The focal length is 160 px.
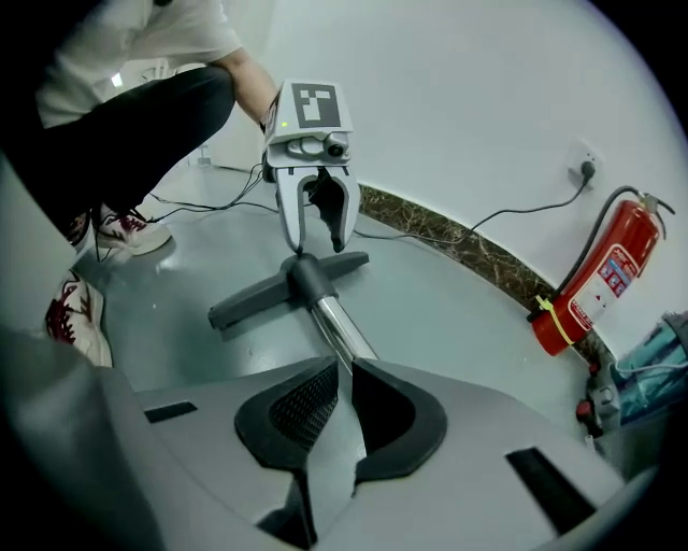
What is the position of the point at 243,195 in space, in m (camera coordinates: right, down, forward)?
(-0.425, -0.343, 0.563)

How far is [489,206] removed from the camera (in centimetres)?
32.1

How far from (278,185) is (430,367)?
1.021 ft

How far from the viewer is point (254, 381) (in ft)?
0.21

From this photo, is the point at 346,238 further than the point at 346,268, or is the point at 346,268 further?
the point at 346,268

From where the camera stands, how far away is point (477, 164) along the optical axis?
290 millimetres

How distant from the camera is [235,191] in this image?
60.0 cm

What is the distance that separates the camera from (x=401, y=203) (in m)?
0.46

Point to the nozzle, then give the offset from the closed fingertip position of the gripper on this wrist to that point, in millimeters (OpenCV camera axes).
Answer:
[259, 296], offset (-113, -28, 101)

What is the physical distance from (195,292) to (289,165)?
0.26m

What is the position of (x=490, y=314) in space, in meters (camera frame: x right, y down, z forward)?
(0.336, 0.085, 0.301)

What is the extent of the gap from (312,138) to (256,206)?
0.44 meters

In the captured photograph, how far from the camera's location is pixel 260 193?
0.58 meters

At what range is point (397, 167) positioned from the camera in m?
0.43

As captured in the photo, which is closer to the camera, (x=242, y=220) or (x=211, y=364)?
(x=211, y=364)

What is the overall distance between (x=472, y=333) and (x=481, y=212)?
12.40 inches

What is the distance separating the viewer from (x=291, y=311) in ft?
0.78

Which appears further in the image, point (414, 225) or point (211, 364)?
point (414, 225)
